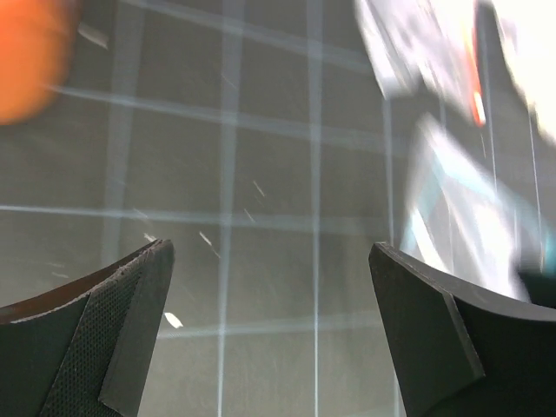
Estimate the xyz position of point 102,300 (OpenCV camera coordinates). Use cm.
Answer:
(-4.7, 2.4, 8.9)

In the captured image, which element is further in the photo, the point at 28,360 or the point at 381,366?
the point at 381,366

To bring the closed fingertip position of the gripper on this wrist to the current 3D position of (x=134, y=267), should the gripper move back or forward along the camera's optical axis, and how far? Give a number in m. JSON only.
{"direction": "back", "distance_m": 0.038}

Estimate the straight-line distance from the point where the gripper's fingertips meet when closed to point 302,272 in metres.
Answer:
0.230

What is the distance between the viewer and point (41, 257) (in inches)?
10.98

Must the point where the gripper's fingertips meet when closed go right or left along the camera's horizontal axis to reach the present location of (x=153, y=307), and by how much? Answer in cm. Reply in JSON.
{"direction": "left", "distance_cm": 4.4}

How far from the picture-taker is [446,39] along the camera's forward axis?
502mm

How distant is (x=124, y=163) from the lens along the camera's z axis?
1.033 feet

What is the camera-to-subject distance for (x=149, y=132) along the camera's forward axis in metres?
0.328

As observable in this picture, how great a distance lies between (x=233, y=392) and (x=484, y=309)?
1.008ft

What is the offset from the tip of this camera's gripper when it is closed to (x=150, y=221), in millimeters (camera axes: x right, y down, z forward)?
(-116, -7, 168)

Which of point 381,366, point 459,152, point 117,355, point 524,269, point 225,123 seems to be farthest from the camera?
point 459,152

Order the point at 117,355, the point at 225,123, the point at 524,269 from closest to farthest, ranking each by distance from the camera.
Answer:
the point at 117,355
the point at 524,269
the point at 225,123

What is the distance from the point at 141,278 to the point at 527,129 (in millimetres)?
678

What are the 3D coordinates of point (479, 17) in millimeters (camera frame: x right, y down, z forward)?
(334, -321, 563)

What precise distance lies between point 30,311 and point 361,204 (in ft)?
1.233

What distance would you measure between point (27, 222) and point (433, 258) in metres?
0.451

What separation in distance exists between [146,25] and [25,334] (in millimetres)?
359

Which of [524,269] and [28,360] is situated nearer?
[28,360]

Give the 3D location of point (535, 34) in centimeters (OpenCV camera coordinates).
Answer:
(44.1, -30.3, 58.1)

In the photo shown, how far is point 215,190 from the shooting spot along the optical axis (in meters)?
0.345

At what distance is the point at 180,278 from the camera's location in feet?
1.052

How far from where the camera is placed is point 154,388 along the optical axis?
0.981 feet

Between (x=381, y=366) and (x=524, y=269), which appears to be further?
(x=381, y=366)

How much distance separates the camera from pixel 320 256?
0.383 metres

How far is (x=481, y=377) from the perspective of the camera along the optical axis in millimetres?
72

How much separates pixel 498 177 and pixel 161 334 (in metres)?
0.525
